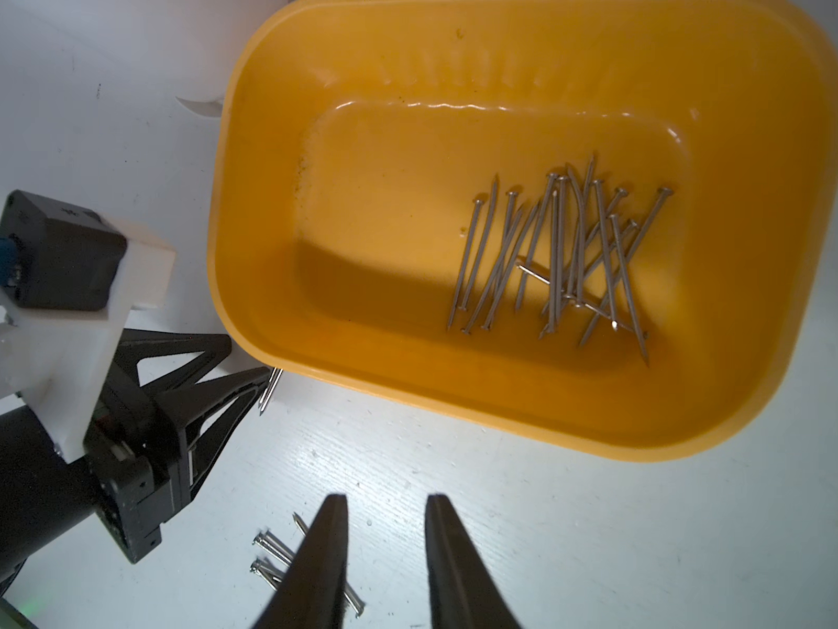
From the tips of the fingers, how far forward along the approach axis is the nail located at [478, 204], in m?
0.143 metres
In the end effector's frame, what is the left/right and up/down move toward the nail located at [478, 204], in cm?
5.3 centimetres to the right, 4.9 centimetres up
